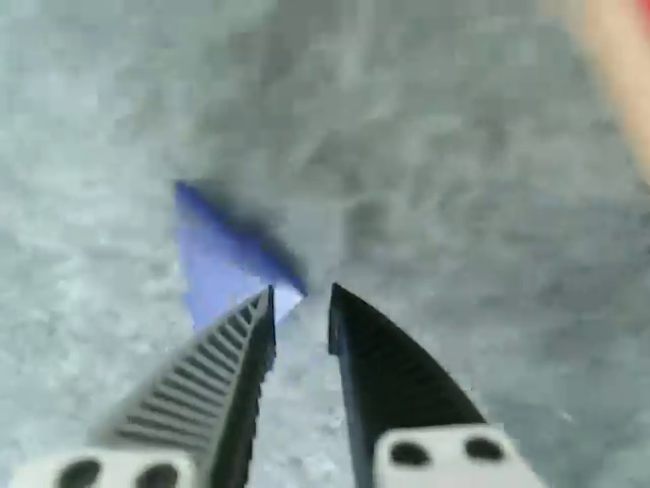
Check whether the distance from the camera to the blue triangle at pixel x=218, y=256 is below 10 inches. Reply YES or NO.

YES

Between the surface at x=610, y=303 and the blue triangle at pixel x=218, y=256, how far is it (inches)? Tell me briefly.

roughly 4.7 inches

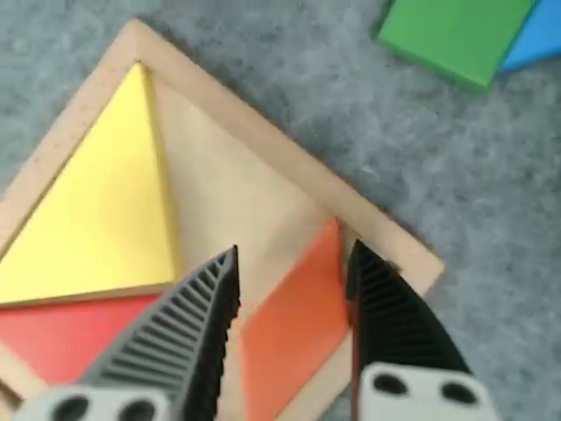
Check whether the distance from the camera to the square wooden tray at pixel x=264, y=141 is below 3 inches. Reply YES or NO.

NO

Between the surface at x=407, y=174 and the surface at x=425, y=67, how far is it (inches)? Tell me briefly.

roughly 1.4 inches

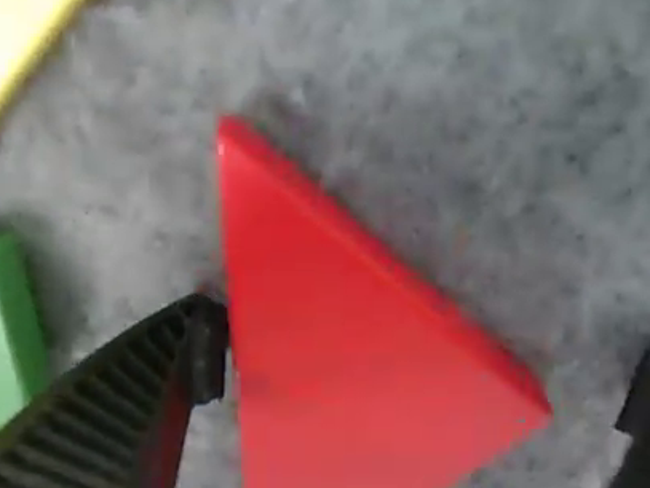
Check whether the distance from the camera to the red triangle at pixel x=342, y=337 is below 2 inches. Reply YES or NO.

NO

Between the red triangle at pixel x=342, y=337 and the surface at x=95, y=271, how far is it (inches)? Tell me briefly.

roughly 1.5 inches

